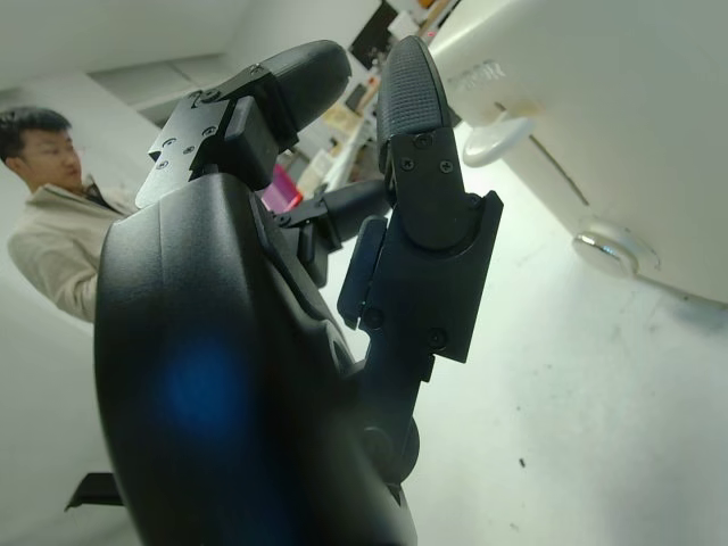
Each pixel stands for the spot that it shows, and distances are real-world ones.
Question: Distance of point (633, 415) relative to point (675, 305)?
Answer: Roughly 7.5 cm.

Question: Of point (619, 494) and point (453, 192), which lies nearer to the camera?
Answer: Point (453, 192).

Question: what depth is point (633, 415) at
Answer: Roughly 19.0 cm.

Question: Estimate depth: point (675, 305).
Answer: Roughly 20.7 cm.

